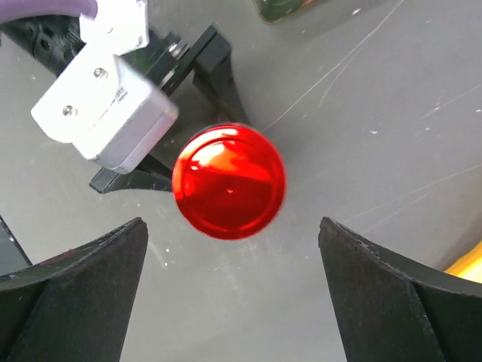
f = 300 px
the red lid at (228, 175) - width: 6.3 cm
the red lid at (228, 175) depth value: 16.5 cm
